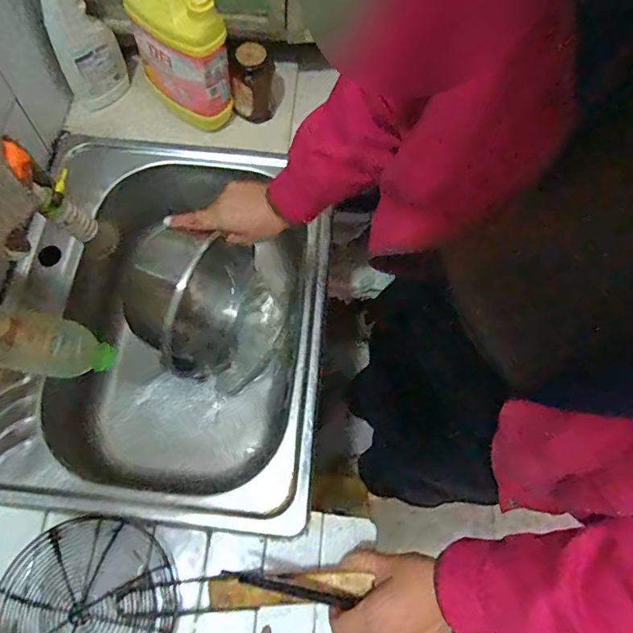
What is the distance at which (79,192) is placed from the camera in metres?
0.697

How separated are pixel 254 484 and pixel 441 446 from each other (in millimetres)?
839

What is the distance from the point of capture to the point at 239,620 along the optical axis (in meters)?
0.542

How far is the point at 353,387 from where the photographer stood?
4.499ft

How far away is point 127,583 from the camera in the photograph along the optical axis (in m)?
0.539

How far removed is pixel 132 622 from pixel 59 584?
0.083m

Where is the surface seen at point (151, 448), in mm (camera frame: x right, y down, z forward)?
(-234, 185, 723)

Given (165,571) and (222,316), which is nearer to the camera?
(165,571)

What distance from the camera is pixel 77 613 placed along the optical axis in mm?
519

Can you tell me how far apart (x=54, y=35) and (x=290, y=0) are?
317 millimetres

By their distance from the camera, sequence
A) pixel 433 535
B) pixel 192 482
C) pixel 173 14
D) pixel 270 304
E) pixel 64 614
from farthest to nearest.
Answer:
pixel 433 535 > pixel 270 304 > pixel 192 482 > pixel 173 14 > pixel 64 614

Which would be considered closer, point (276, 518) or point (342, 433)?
point (276, 518)

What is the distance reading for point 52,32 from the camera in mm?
643

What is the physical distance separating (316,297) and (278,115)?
329 mm

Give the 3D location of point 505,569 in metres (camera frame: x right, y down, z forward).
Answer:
(0.152, 0.204, 0.436)

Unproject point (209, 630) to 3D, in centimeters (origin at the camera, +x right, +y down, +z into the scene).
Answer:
(-11.1, 32.0, 53.7)

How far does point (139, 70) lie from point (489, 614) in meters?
0.849

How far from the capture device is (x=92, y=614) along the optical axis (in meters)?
0.524

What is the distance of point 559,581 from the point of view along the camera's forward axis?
1.312ft

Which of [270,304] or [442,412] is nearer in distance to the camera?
[270,304]

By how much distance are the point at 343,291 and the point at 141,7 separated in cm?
63.3

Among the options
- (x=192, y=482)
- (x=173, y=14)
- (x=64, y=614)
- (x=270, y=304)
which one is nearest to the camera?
(x=64, y=614)

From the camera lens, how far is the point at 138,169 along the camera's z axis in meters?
0.737
